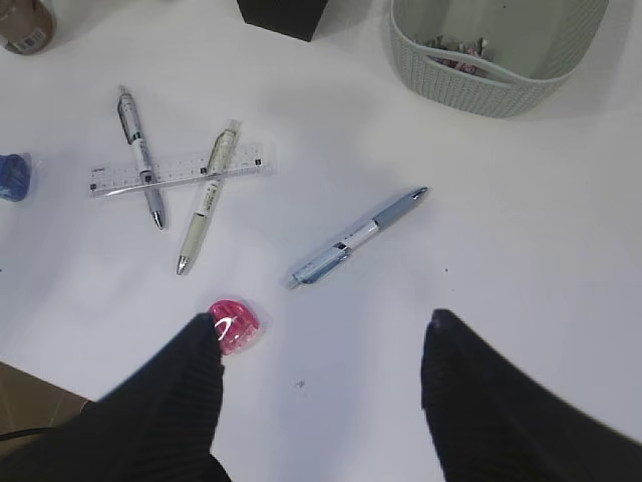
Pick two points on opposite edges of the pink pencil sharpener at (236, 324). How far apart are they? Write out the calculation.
Physical size ≈ 4.0 cm
Edge pixels: (228, 299), (244, 346)
Apparent size = sqrt((244 - 228)^2 + (346 - 299)^2) = 50 px
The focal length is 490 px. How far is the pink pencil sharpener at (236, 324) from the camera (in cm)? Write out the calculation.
Depth = focal length * physical size / apparent size = 490 * 4.0 / 50 = 39.2 cm
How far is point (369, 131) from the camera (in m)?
0.451
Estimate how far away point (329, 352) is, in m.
0.405
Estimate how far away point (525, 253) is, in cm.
41.2
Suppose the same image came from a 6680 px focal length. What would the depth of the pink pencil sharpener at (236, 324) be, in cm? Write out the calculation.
Depth = focal length * physical size / apparent size = 6680 * 4.0 / 50 = 534.4 cm
